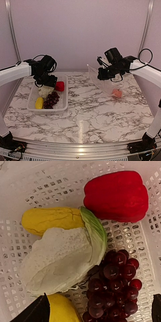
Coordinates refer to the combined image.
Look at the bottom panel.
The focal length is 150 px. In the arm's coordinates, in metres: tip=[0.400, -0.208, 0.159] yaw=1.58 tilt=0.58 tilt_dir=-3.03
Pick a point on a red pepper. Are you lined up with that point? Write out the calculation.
Red pepper: at (117, 196)
Going straight down, the gripper lands at: (105, 277)
Offset right in the picture ~ 0.018 m
Offset up in the picture ~ 0.104 m
Picture right, in the arm's axes = (cos(yaw), sin(yaw)) = (cos(1.58), sin(1.58)) = (-0.009, 1.000)
Picture up, in the arm's axes = (-sin(yaw), cos(yaw)) = (-1.000, -0.009)
Move = offset right * picture right + offset up * picture up = 0.018 * (-0.009, 1.000) + 0.104 * (-1.000, -0.009) = (-0.104, 0.017) m
Goal = tip + move = (0.400, -0.208) + (-0.104, 0.017) = (0.296, -0.191) m
Distance to move = sqrt((-0.104)**2 + 0.017**2) = 0.105 m
Lined up (within 0.02 m)? 0.105 >= 0.02, so no
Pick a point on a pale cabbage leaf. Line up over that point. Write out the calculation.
Pale cabbage leaf: at (60, 259)
Going straight down, the gripper lands at: (105, 277)
Offset right in the picture ~ -0.040 m
Offset up in the picture ~ 0.028 m
Picture right, in the arm's axes = (cos(yaw), sin(yaw)) = (cos(1.58), sin(1.58)) = (-0.009, 1.000)
Picture up, in the arm's axes = (-sin(yaw), cos(yaw)) = (-1.000, -0.009)
Move = offset right * picture right + offset up * picture up = -0.040 * (-0.009, 1.000) + 0.028 * (-1.000, -0.009) = (-0.028, -0.040) m
Goal = tip + move = (0.400, -0.208) + (-0.028, -0.040) = (0.372, -0.248) m
Distance to move = sqrt((-0.028)**2 + (-0.040)**2) = 0.049 m
Lined up before moving (within 0.02 m)? 0.049 >= 0.02, so no
